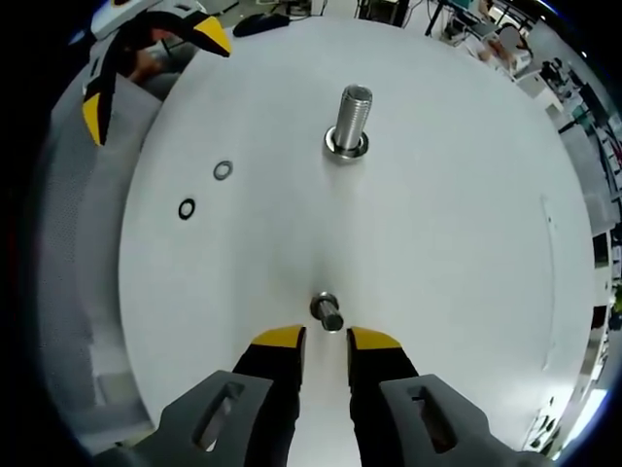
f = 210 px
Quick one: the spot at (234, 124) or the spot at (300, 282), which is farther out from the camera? For the spot at (300, 282) versus the spot at (234, 124), the deeper object is the spot at (234, 124).
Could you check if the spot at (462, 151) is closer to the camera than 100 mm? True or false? false
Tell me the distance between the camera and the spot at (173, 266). The distance from the camera to the spot at (173, 266) is 137 mm.
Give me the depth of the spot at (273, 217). The z-distance from the camera to the spot at (273, 217) is 149 mm.
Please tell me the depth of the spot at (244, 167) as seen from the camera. The z-distance from the camera to the spot at (244, 167) is 156 mm.
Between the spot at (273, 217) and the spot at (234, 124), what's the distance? Taking depth into account, the spot at (273, 217) and the spot at (234, 124) are 108 mm apart.
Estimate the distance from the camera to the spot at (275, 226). The spot at (275, 226) is at a depth of 148 mm.
